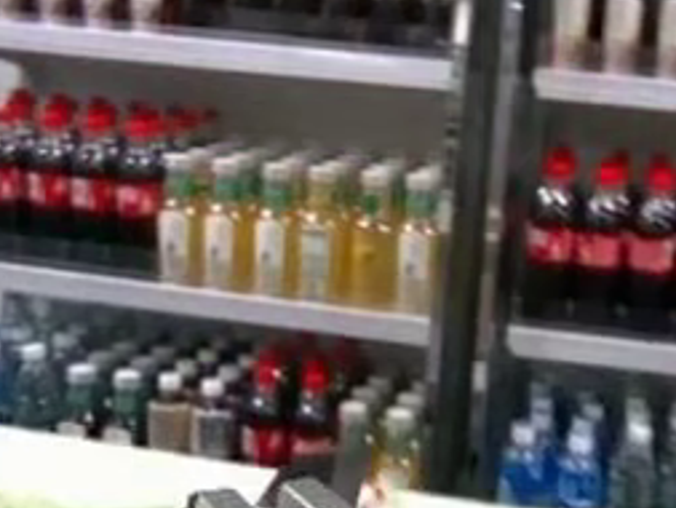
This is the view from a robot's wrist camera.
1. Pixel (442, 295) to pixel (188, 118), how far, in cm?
59.5 cm
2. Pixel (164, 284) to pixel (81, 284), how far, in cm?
12.4 cm
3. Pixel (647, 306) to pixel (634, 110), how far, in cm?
37.0 cm
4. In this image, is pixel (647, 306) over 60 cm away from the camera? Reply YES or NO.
YES
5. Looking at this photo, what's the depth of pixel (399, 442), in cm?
129.0 cm
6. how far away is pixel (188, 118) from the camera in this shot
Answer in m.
1.526 m
